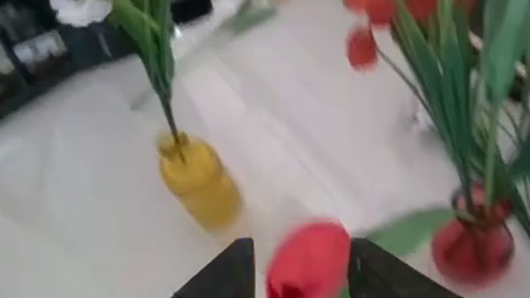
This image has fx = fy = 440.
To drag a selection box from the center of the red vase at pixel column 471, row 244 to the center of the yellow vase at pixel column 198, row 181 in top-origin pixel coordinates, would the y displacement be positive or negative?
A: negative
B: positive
A
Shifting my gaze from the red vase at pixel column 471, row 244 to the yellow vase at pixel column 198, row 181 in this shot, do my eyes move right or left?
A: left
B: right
A
